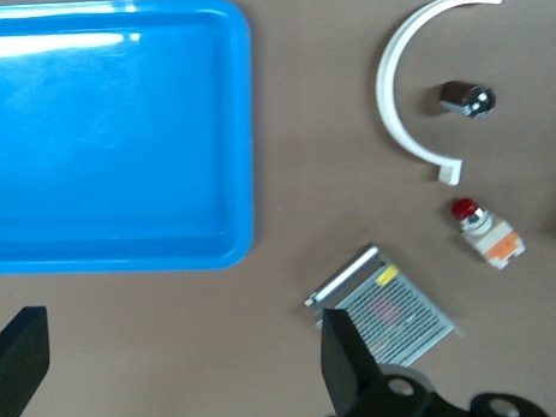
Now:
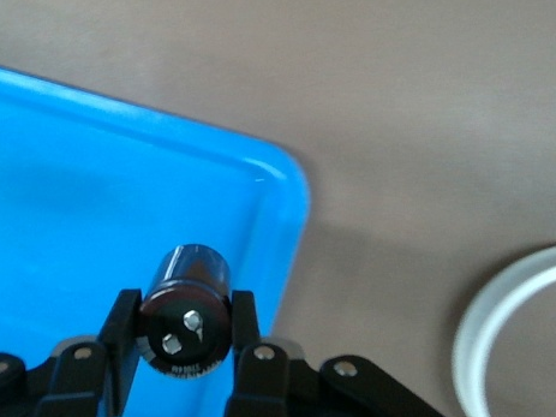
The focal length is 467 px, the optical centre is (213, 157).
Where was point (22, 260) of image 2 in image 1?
[75, 136]
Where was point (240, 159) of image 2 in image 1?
[194, 10]
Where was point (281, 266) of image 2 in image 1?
[243, 74]
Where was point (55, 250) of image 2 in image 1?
[95, 121]
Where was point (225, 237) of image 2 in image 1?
[203, 73]
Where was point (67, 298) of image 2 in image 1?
[114, 151]
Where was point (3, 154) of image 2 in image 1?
[37, 67]
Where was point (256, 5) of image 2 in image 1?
out of view
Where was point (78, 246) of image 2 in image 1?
[109, 113]
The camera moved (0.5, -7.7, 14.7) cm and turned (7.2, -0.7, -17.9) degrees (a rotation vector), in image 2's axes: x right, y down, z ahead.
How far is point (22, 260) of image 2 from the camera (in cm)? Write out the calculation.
Match in image 1: (75, 136)
Lens distortion: small
Without the rotation = (75, 136) rotated by (-7.2, 0.7, 17.9) degrees = (86, 153)
Disparity in y = 153 - 260 = -107 px
Pixels from centre = 153 - 157 = -4 px
Depth = (focal length * move down - pixels from centre * move ahead) / disparity = (467 * (-7.7) - (-4) * 14.7) / (-107) = (-3595.9 - (-58.8)) / (-107) = -3537.1 / (-107) = 33.1 cm
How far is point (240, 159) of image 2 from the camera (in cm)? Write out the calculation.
Match in image 1: (194, 10)
Lens distortion: small
Without the rotation = (194, 10) rotated by (-7.2, 0.7, 17.9) degrees = (236, 74)
Disparity in y = 74 - 159 = -85 px
Pixels from centre = 74 - 157 = -83 px
Depth = (focal length * move down - pixels from centre * move ahead) / disparity = (467 * (-7.7) - (-83) * 14.7) / (-85) = (-3595.9 - (-1220.1)) / (-85) = -2375.8 / (-85) = 28.0 cm
